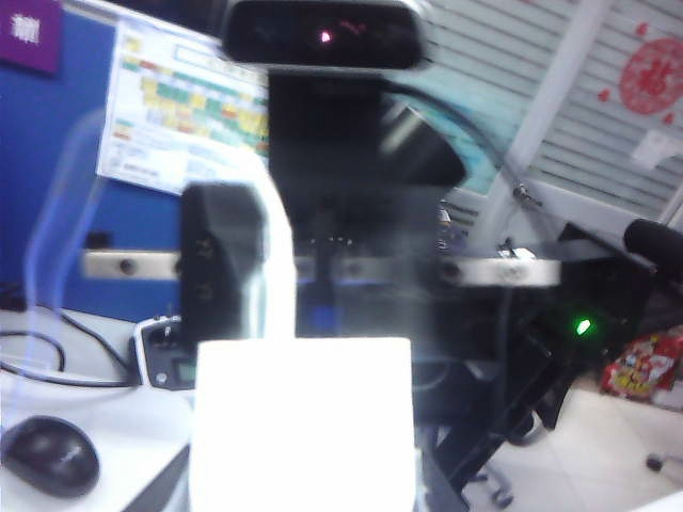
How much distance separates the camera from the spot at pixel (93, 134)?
0.63 m
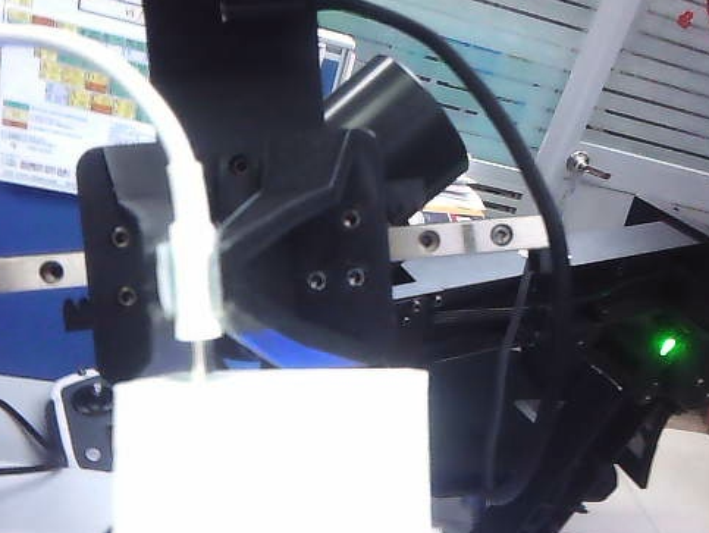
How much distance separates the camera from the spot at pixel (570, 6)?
1.77 m
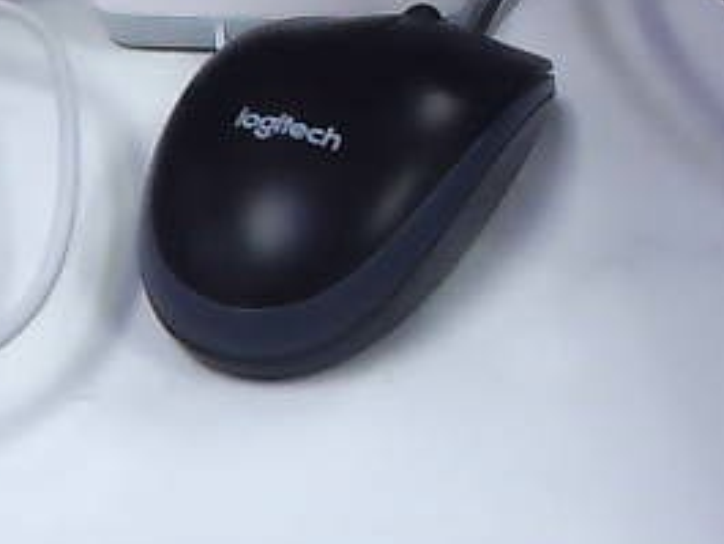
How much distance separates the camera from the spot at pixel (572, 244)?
0.24 m
